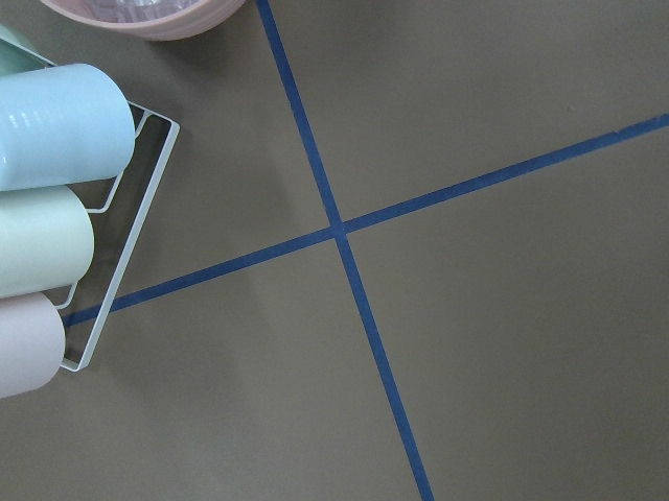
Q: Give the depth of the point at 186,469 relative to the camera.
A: About 42.7 centimeters
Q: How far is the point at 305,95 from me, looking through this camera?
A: About 40.6 centimeters
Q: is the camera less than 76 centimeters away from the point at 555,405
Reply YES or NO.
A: YES
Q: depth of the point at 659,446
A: About 39.7 centimeters
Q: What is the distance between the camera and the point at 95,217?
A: About 42.2 centimeters
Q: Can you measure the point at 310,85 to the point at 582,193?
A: About 24.0 centimeters
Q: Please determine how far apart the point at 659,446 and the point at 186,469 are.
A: About 39.9 centimeters
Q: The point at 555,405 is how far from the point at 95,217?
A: About 42.1 centimeters
